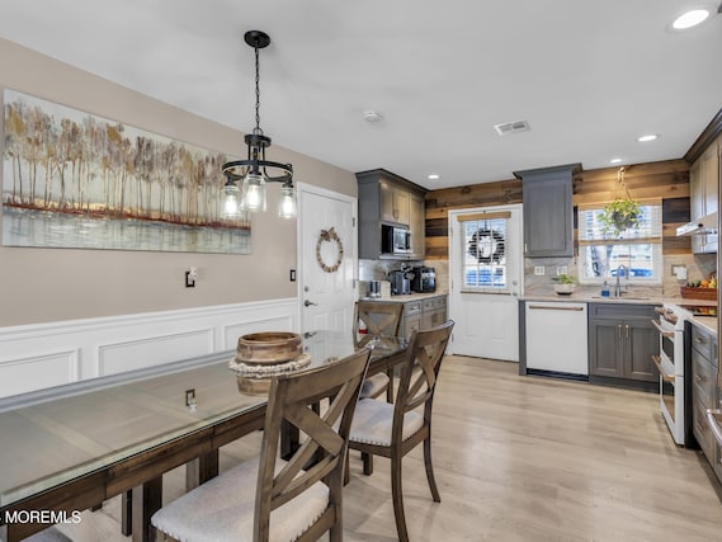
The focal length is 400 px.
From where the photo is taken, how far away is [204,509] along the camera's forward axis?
1.22m

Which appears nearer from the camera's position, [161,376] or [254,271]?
[161,376]

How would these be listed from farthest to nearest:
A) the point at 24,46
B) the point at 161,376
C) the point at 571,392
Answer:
the point at 571,392 > the point at 24,46 > the point at 161,376

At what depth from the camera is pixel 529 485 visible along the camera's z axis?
2.21 metres

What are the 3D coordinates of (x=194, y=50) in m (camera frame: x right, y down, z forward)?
(-0.87, -1.16, 2.08)

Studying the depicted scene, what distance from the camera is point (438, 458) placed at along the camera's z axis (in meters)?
2.51

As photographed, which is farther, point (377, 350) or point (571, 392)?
point (571, 392)

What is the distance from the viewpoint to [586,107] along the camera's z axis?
284 cm

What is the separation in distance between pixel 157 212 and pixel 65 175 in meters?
0.54

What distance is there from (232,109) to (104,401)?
2171mm

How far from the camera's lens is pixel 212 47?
205 cm

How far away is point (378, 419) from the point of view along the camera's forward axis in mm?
1966

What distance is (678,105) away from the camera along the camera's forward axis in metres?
2.83

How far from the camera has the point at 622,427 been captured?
3.00 meters

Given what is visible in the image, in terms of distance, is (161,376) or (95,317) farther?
(95,317)

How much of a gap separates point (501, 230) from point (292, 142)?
3.05m

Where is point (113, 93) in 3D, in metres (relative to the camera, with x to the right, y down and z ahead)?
(-1.51, -1.09, 2.43)

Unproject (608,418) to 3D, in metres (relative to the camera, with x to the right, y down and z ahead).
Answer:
(1.98, 1.18, 3.18)

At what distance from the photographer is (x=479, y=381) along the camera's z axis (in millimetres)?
4233

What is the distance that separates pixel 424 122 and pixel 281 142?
1281 millimetres

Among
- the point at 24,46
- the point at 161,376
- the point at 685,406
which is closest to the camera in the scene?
the point at 161,376

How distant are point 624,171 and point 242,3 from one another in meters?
4.43

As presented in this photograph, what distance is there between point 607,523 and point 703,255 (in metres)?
3.53
